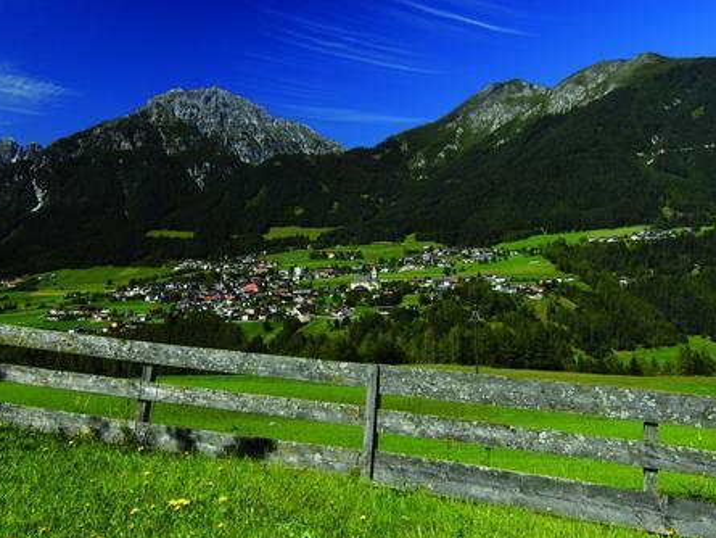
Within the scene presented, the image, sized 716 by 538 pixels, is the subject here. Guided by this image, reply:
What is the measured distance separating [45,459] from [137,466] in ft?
3.51

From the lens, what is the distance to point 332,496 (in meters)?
6.88

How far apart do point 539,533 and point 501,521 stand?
51 cm

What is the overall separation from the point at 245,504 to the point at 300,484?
121cm

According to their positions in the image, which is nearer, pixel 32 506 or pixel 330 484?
pixel 32 506

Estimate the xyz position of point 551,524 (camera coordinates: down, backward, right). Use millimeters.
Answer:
(2795, -6392, 2110)

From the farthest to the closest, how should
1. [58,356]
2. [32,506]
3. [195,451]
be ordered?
[58,356], [195,451], [32,506]

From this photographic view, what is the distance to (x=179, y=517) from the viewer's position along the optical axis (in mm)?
5548

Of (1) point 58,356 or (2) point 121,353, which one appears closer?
(2) point 121,353

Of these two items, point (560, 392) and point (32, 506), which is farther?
point (560, 392)

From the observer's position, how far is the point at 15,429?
31.4 ft

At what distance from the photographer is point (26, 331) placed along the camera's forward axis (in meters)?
10.6

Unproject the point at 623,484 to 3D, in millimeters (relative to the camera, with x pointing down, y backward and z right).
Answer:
(5644, -15247, 6940)

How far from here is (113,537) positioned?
4.94 metres

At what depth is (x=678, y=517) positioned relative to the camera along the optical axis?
660 centimetres

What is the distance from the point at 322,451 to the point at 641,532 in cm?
416

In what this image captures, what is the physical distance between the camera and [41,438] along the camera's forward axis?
352 inches

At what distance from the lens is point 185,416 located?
77.3 feet

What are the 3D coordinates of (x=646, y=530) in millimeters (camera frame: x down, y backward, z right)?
(2982, -6599, 3272)

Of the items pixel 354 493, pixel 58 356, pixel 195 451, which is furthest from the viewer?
pixel 58 356

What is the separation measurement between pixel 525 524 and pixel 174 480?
13.0 ft

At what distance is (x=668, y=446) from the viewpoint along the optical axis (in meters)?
6.89

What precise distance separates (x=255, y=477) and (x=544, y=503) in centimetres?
354
